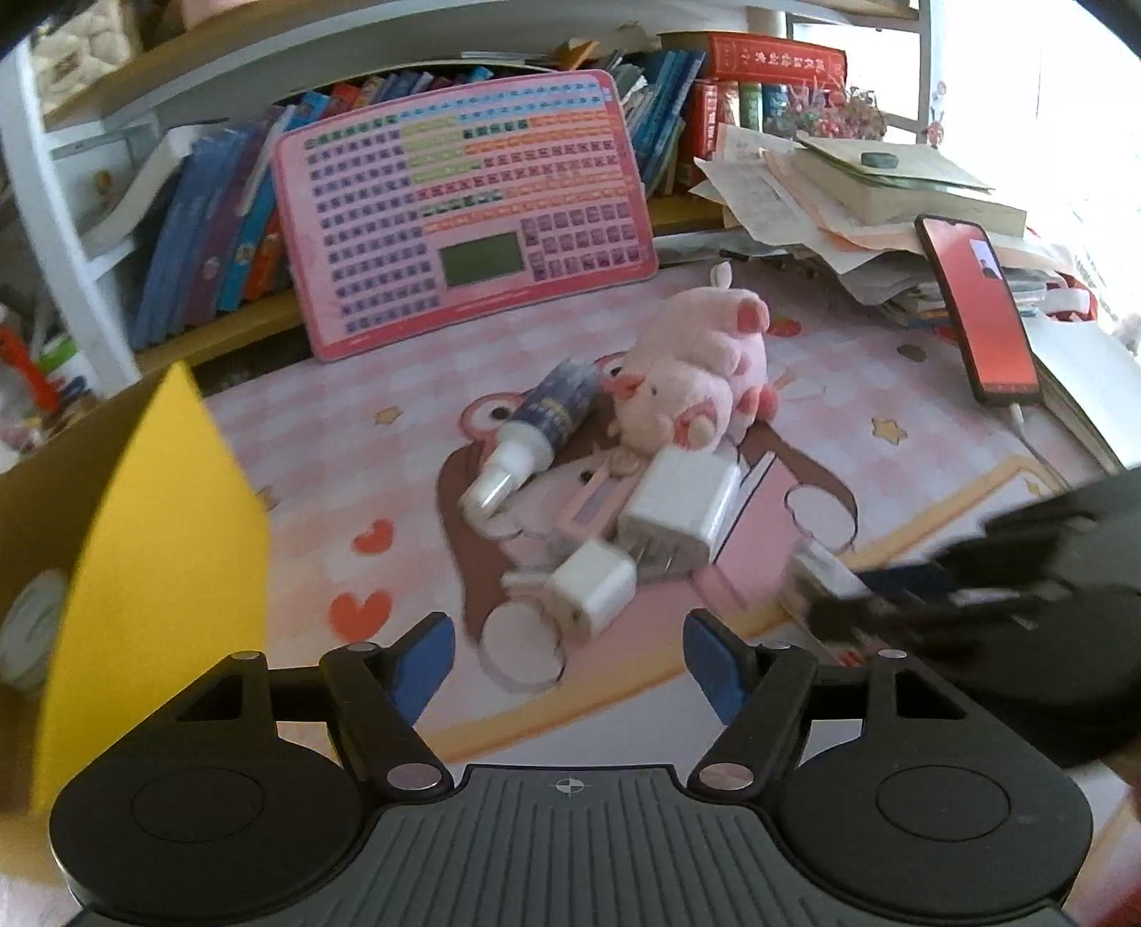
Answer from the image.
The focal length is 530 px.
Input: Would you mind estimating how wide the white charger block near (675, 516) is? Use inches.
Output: 1.7 in
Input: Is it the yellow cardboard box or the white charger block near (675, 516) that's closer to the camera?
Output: The yellow cardboard box
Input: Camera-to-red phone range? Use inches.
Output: 11.7 in
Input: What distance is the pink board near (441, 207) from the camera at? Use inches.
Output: 15.4 in
